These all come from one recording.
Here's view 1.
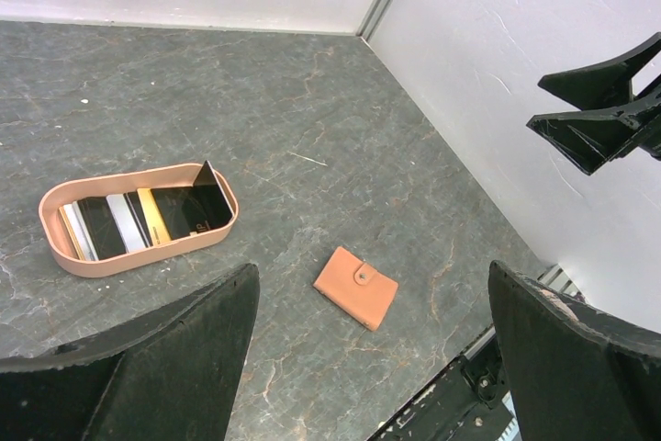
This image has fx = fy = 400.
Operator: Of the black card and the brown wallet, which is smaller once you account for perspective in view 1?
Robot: black card
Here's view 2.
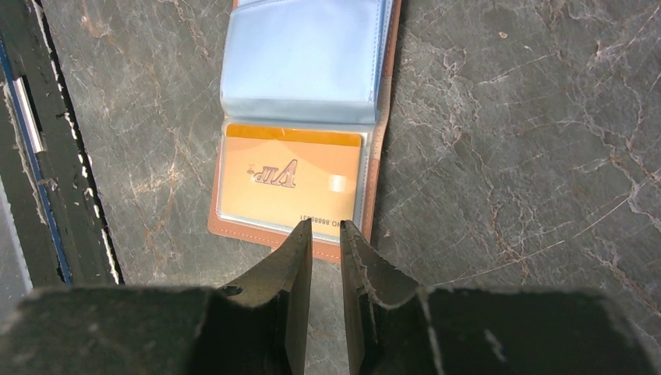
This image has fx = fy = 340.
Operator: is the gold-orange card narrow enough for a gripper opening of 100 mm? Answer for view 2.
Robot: Yes
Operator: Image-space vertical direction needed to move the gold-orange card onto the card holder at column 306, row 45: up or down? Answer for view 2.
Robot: up
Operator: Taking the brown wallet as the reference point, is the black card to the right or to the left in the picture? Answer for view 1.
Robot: left
